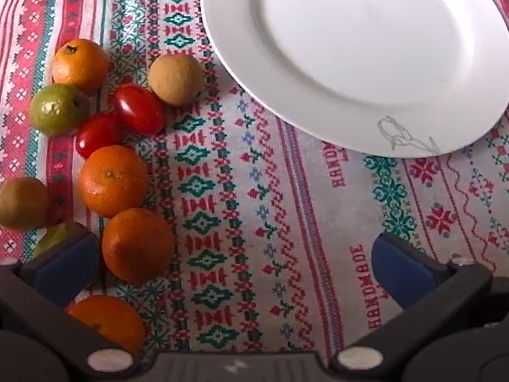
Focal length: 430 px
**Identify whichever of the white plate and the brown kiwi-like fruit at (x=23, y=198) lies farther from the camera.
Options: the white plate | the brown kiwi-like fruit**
the white plate

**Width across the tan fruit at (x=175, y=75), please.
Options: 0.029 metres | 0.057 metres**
0.029 metres

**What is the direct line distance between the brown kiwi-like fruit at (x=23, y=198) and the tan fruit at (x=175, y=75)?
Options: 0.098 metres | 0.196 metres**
0.098 metres

